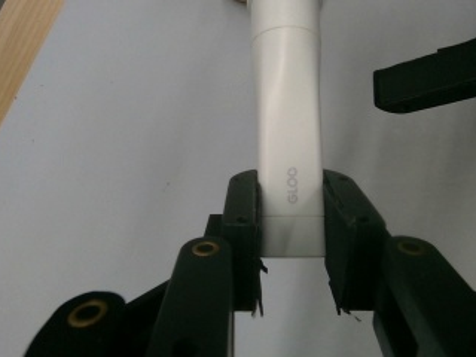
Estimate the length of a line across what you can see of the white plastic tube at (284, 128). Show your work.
Actual size ≈ 1.6 cm
Edge pixels: (259, 129), (318, 127)
Size in the image = sqrt((318 - 259)^2 + (129 - 127)^2) = 59 px
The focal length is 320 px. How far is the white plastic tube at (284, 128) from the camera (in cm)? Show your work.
Depth = focal length * actual size / size in the image = 320 * 1.6 / 59 = 8.7 cm
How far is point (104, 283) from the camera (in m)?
0.245
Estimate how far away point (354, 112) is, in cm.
24.3
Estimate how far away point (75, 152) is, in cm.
27.3
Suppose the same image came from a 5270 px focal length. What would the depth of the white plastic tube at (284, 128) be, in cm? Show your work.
Depth = focal length * actual size / size in the image = 5270 * 1.6 / 59 = 142.9 cm
